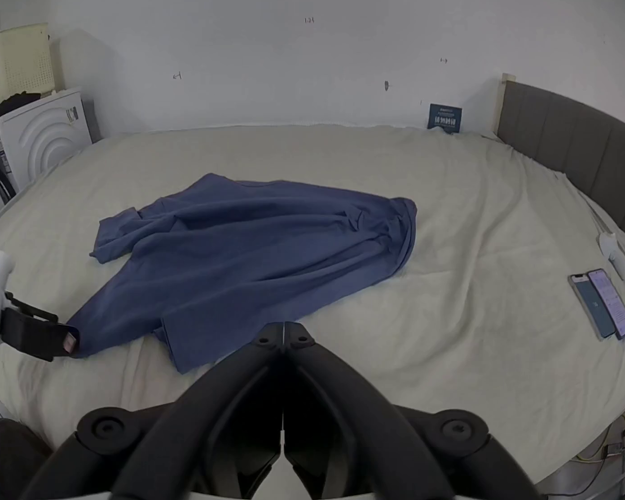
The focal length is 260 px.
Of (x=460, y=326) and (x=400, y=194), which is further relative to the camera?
(x=400, y=194)

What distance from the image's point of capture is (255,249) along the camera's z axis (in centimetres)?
33.8

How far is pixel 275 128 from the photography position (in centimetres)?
88.4

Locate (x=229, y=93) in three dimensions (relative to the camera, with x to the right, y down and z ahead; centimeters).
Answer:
(-37.1, -71.6, 97.4)

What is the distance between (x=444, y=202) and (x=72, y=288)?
696 mm

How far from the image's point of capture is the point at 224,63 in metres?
0.881

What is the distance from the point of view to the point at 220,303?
0.275 meters

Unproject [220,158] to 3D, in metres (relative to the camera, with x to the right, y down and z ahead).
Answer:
(-0.252, -0.249, 0.638)

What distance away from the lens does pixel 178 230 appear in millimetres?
344

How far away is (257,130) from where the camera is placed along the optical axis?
33.97 inches

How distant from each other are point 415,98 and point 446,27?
38.7 centimetres

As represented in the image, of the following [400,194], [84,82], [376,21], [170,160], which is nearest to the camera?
[400,194]

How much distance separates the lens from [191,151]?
697 mm

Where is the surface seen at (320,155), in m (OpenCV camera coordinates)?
(0.025, -0.251, 0.652)

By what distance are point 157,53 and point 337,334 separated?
138.6 centimetres

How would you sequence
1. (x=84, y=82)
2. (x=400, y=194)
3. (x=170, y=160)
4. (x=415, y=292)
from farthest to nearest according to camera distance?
(x=84, y=82) > (x=170, y=160) > (x=400, y=194) > (x=415, y=292)

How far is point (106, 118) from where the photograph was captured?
1009 millimetres

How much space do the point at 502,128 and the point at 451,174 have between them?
2.303ft

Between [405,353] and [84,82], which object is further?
[84,82]

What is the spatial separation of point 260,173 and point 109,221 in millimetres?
351

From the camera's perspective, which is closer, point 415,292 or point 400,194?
point 415,292

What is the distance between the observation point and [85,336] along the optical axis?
0.229 meters

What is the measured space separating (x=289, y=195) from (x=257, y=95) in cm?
85.1
